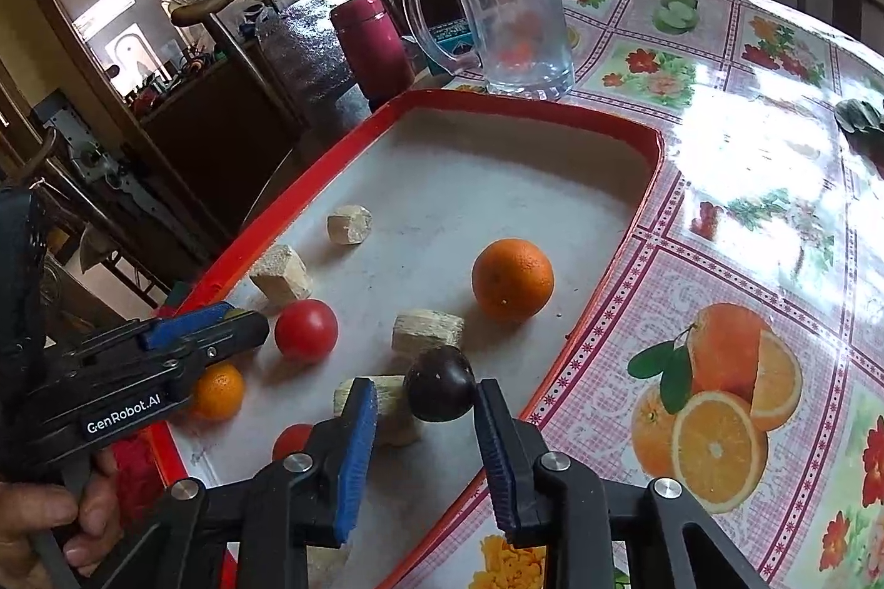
Let me know whether the orange at pixel [511, 276] exceeds 49 mm in width. no
Judging by the image, how wide do you think the dark round fruit at pixel [441, 391] is? A rough figure will do. 24 mm
closer to camera: the red fruit at pixel [306, 332] or the orange at pixel [511, 276]? the orange
I'm wondering how far the red fruit at pixel [306, 332] is from the orange at pixel [511, 276]. A rough figure will do. 97 mm
